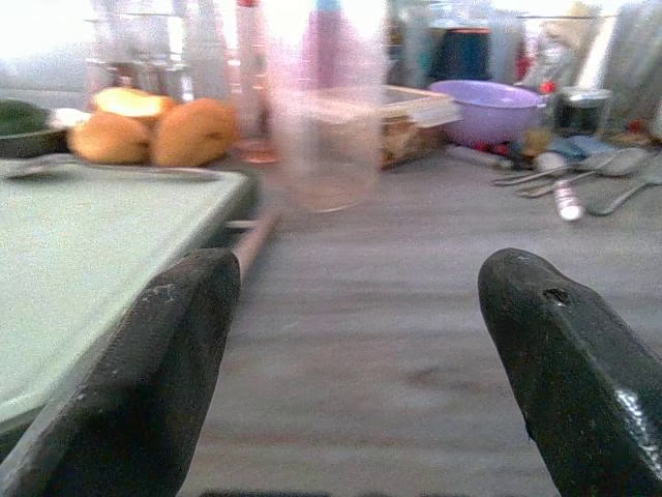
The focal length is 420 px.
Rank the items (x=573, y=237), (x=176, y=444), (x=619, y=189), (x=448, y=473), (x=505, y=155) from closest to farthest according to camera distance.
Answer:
(x=176, y=444) → (x=448, y=473) → (x=573, y=237) → (x=619, y=189) → (x=505, y=155)

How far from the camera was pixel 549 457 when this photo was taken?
0.070 meters

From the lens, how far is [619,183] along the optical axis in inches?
16.08

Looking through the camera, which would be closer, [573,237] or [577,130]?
[573,237]

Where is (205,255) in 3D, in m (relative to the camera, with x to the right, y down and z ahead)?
(-0.027, 0.002, 0.089)

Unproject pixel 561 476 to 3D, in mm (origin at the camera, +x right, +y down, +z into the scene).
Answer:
(37, 37, 67)

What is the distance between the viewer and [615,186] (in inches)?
15.85

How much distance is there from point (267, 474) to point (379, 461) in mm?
40

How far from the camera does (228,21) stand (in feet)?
1.318

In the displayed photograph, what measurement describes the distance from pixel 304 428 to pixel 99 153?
0.349 meters

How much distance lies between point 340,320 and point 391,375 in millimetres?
45

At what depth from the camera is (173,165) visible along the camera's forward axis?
0.396 m

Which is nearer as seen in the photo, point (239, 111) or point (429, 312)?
point (429, 312)

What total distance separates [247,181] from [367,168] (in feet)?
0.329

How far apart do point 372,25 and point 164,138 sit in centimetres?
21.9

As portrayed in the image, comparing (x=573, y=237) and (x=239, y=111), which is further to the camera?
(x=239, y=111)

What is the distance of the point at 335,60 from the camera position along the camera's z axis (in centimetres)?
28.9

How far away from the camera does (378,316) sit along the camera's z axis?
22.5 centimetres

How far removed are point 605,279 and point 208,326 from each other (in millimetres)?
262

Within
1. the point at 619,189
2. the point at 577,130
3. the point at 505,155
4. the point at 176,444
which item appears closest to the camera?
the point at 176,444

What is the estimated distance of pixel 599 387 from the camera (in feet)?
0.188

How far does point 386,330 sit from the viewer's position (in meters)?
0.215

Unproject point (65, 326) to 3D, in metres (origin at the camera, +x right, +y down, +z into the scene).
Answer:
(-0.117, 0.035, 0.183)
